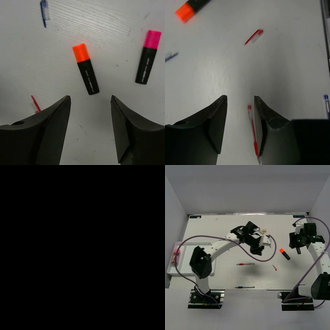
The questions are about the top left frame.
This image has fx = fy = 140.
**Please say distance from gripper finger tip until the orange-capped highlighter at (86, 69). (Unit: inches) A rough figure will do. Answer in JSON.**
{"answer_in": 5}

